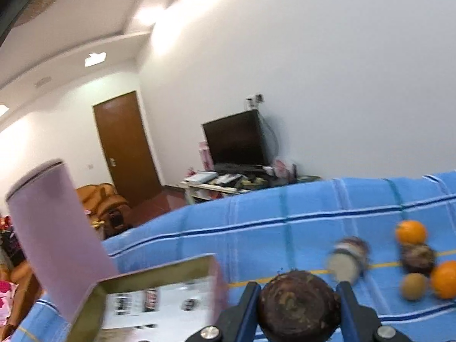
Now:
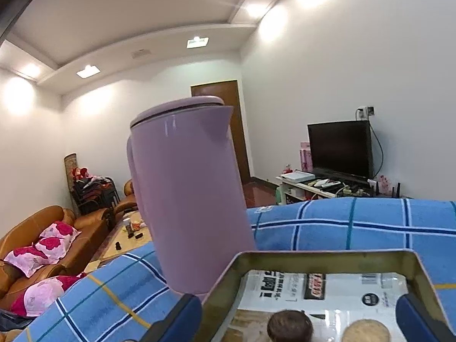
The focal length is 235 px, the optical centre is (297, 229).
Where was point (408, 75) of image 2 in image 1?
[292, 57]
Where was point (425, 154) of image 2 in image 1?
[317, 131]
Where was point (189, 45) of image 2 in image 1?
[87, 63]
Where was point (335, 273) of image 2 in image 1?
[166, 285]
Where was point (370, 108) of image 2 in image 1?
[259, 96]
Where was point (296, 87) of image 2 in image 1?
[189, 88]
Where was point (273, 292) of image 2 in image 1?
[123, 310]
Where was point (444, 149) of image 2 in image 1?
[335, 122]
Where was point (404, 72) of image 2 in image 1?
[288, 54]
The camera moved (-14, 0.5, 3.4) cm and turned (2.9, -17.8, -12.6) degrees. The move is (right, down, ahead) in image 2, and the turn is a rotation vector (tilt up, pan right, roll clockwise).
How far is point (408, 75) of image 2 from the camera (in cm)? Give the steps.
In image 1: (292, 57)
Lens distortion: too large to triangulate
Estimated depth ≈ 117.4 cm
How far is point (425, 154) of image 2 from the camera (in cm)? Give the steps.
In image 1: (317, 131)
Lens distortion: too large to triangulate
Estimated depth ≈ 130.2 cm
